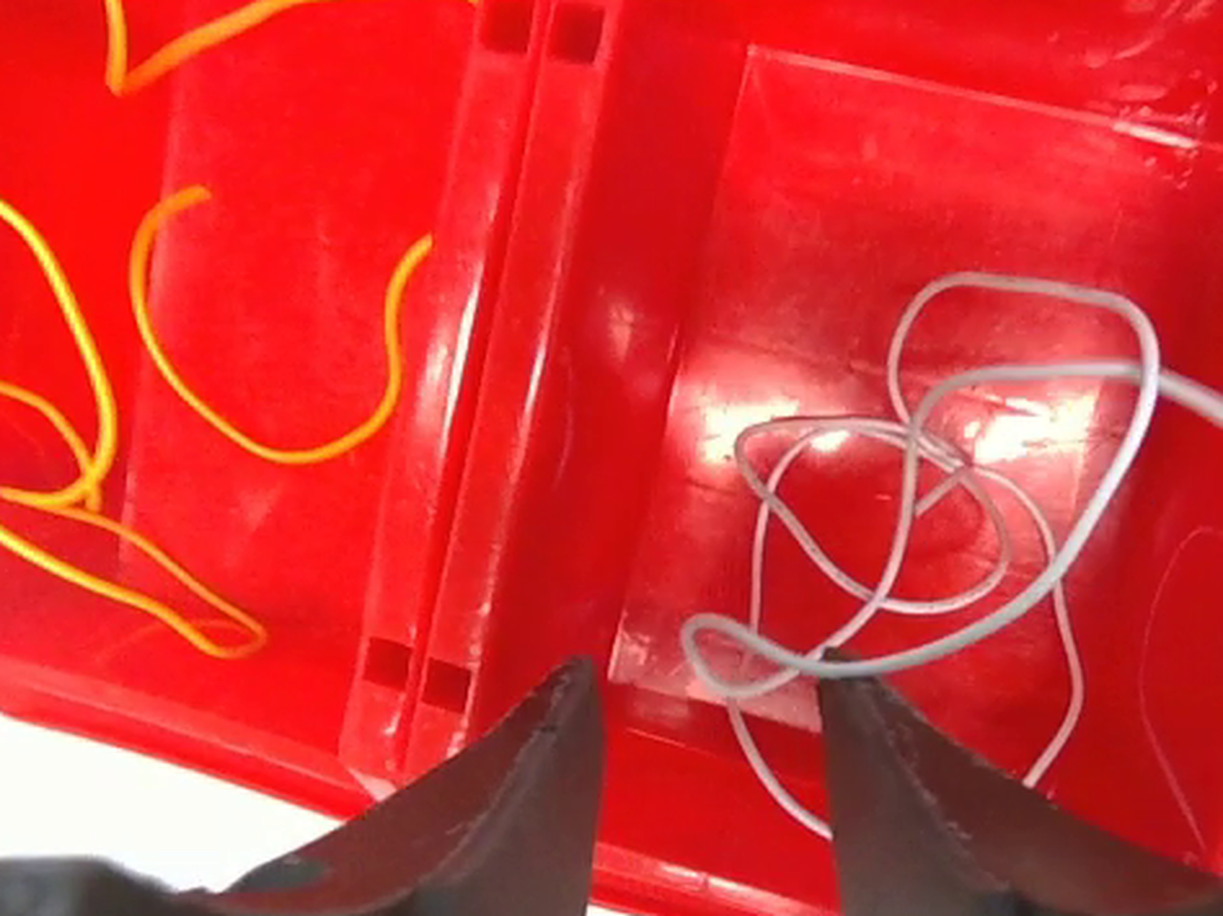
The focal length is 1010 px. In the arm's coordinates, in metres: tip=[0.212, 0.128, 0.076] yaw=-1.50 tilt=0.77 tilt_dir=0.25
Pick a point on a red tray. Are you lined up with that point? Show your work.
Red tray: at (701, 141)
Spot straight below the gripper: (765, 604)
Gap right in the image ≈ -0.008 m
Gap up in the image ≈ 0.086 m
Image right, in the arm's axes = (cos(yaw), sin(yaw)) = (cos(-1.50), sin(-1.50)) = (0.071, -0.997)
Image up, in the arm's axes = (-sin(yaw), cos(yaw)) = (0.997, 0.071)
Move = gap right × image right + gap up × image up = -0.008 × (0.071, -0.997) + 0.086 × (0.997, 0.071) = (0.085, 0.014) m
New position = tip + move = (0.212, 0.128) + (0.085, 0.014) = (0.297, 0.142) m
Distance to move = √(0.085² + 0.014²) = 0.086 m
Lined up (within 0.02 m)? 0.086 ≥ 0.02, so no
